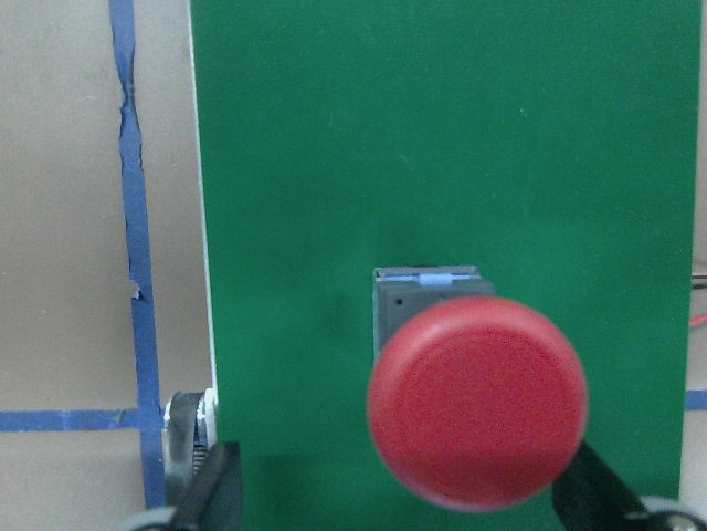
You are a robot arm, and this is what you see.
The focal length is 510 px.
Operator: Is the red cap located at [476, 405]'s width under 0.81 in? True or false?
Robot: False.
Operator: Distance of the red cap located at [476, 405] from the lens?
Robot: Estimated at 100 mm.
